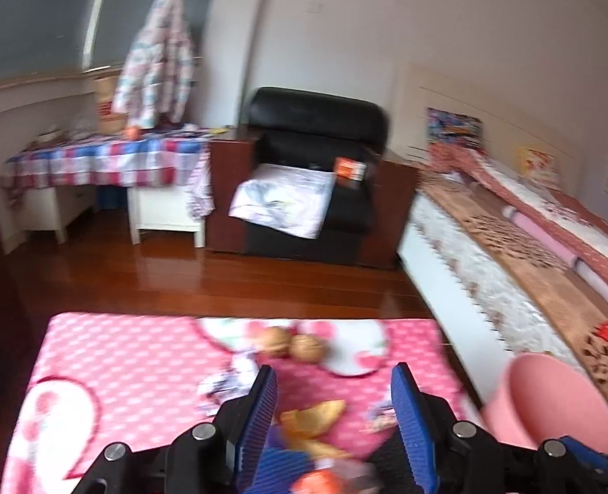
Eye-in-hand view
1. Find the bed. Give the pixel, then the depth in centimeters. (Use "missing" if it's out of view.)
(517,263), 71 centimeters
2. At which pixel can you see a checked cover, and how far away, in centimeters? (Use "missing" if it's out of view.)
(105,162), 121 centimeters
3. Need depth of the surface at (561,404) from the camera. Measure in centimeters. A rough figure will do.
32
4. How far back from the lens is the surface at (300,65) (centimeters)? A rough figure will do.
170
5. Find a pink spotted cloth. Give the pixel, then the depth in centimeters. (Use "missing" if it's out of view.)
(134,381), 27 centimeters
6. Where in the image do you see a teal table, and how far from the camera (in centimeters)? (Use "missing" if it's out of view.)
missing
